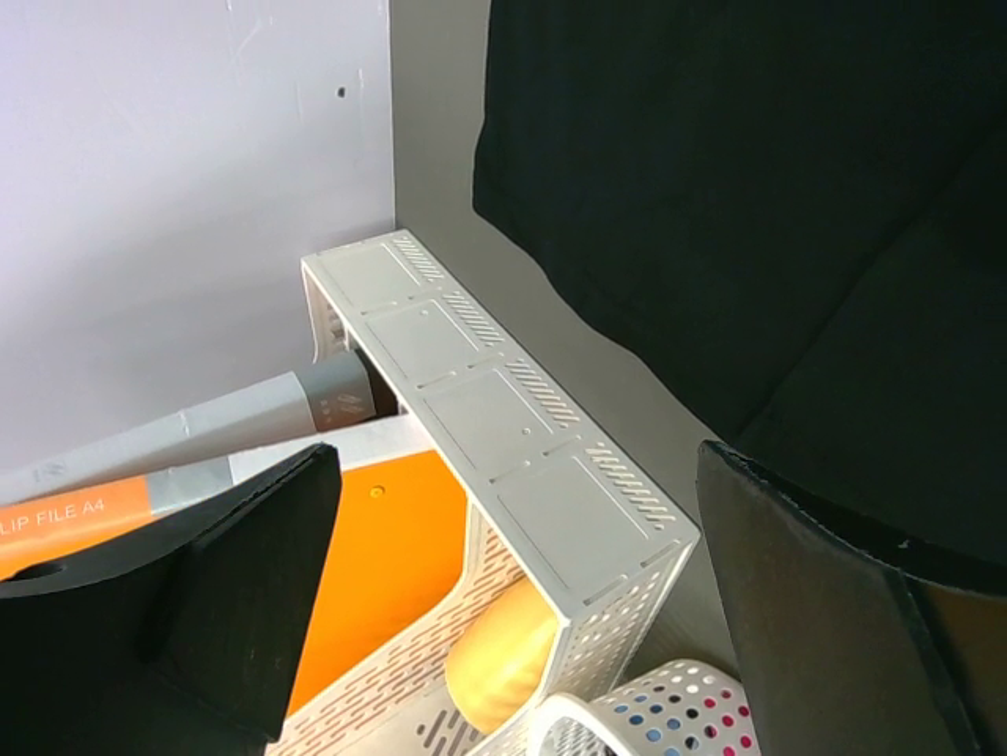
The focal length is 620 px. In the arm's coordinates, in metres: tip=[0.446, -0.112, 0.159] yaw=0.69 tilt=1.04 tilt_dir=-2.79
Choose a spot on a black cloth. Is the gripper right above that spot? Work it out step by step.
Black cloth: at (757, 189)
Going straight down, the gripper lands at: (849, 319)
Error right in the picture: about -0.045 m
Error up in the picture: about 0.033 m
Picture right, in the arm's axes = (cos(yaw), sin(yaw)) = (cos(0.69), sin(0.69)) = (0.771, 0.637)
Picture up, in the arm's axes = (-sin(yaw), cos(yaw)) = (-0.637, 0.771)
Move = error right * picture right + error up * picture up = -0.045 * (0.771, 0.637) + 0.033 * (-0.637, 0.771) = (-0.056, -0.003) m
Goal = tip + move = (0.446, -0.112) + (-0.056, -0.003) = (0.390, -0.115) m
Length of the move = sqrt((-0.056)^2 + (-0.003)^2) = 0.056 m
Lined up (within 0.02 m)? 0.056 >= 0.02, so no
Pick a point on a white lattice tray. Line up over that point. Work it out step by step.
White lattice tray: at (564, 512)
Going straight down, the gripper lands at: (849, 319)
Error right in the picture: about -0.084 m
Error up in the picture: about -0.135 m
Picture right, in the arm's axes = (cos(yaw), sin(yaw)) = (cos(0.69), sin(0.69)) = (0.771, 0.637)
Picture up, in the arm's axes = (-sin(yaw), cos(yaw)) = (-0.637, 0.771)
Move = error right * picture right + error up * picture up = -0.084 * (0.771, 0.637) + (-0.135) * (-0.637, 0.771) = (0.021, -0.158) m
Goal = tip + move = (0.446, -0.112) + (0.021, -0.158) = (0.467, -0.270) m
Length of the move = sqrt(0.021^2 + (-0.158)^2) = 0.159 m
Lined up before the move (within 0.02 m)? 0.159 >= 0.02, so no
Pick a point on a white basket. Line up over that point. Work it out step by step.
White basket: at (686, 709)
Going straight down, the gripper lands at: (849, 319)
Error right in the picture: about 0.000 m
Error up in the picture: about -0.212 m
Picture right, in the arm's axes = (cos(yaw), sin(yaw)) = (cos(0.69), sin(0.69)) = (0.771, 0.637)
Picture up, in the arm's axes = (-sin(yaw), cos(yaw)) = (-0.637, 0.771)
Move = error right * picture right + error up * picture up = 0.000 * (0.771, 0.637) + (-0.212) * (-0.637, 0.771) = (0.135, -0.163) m
Goal = tip + move = (0.446, -0.112) + (0.135, -0.163) = (0.581, -0.275) m
Length of the move = sqrt(0.135^2 + (-0.163)^2) = 0.212 m
Lined up before the move (within 0.02 m)? 0.212 >= 0.02, so no
